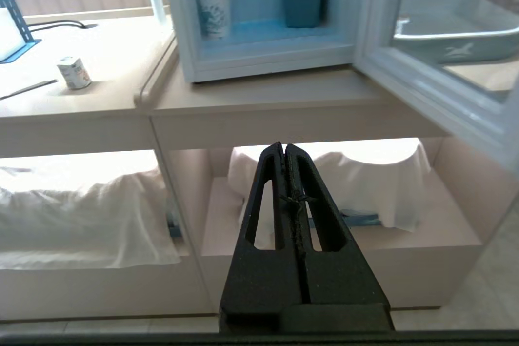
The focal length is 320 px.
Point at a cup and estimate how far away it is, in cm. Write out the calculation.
Position in the image: (74, 72)
Edge pixels: (63, 78), (84, 67)
Apparent size = sqrt((84 - 63)^2 + (78 - 67)^2) = 24 px
Physical size ≈ 4.8 cm
Depth = focal length * physical size / apparent size = 320 * 4.8 / 24 = 64.0 cm
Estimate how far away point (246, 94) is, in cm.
61.3
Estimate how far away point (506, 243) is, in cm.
133.0
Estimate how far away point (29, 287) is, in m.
1.038
